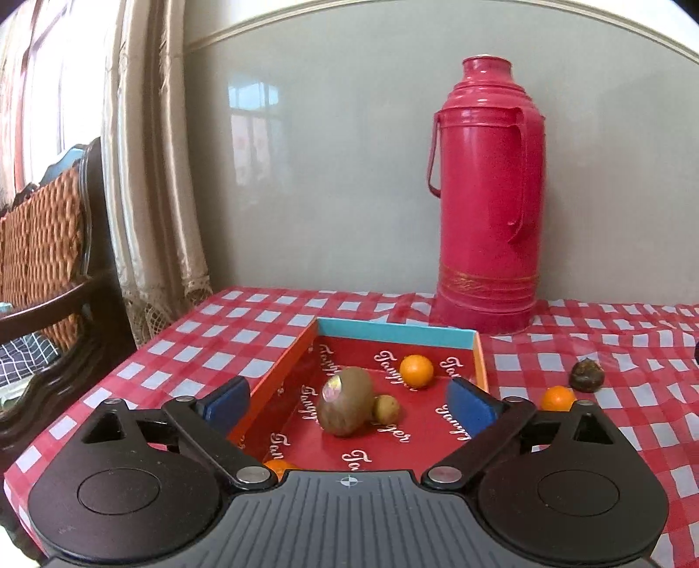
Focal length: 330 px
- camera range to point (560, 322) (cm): 40
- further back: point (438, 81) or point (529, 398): point (438, 81)
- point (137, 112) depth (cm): 43
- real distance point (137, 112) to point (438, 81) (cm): 53
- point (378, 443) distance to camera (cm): 25
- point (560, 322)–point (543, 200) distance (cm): 18
